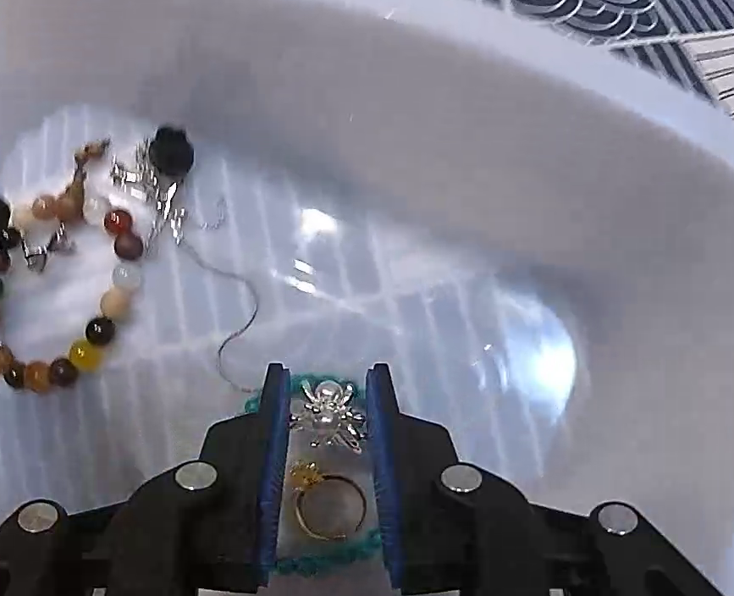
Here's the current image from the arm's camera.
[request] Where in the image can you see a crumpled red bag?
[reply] Crumpled red bag not found
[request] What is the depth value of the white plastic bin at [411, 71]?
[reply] About 10.5 centimetres
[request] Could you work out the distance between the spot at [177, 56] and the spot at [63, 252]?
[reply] About 8.0 centimetres
